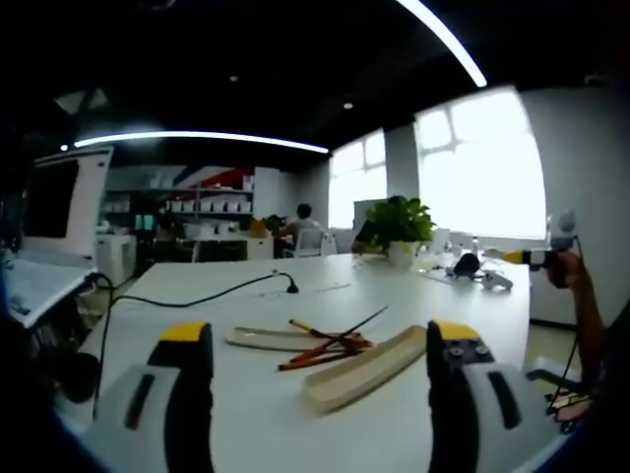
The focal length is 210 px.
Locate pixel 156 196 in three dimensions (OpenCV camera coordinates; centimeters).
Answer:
(-295.2, -64.3, 276.5)

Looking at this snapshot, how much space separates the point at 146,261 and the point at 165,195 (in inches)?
77.33

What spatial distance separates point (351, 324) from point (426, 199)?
2.651 meters

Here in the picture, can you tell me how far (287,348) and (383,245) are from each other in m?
0.870

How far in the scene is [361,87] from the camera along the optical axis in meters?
2.280

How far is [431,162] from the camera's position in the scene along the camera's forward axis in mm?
2435

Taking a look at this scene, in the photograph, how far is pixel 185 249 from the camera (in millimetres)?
3153

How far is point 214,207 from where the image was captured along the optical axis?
4399mm

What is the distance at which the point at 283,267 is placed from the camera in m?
0.959

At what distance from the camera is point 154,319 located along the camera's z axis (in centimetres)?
29.8

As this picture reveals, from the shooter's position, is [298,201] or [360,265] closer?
[360,265]

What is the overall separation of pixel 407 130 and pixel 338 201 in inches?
82.77

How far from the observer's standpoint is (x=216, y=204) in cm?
445.2

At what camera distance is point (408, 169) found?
2736mm

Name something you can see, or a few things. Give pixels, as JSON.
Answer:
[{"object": "table", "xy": [246, 414]}]

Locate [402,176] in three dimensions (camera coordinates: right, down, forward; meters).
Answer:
(1.211, -0.831, 2.835)

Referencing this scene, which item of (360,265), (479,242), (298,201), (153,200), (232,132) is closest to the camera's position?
(360,265)

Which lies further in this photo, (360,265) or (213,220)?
(213,220)
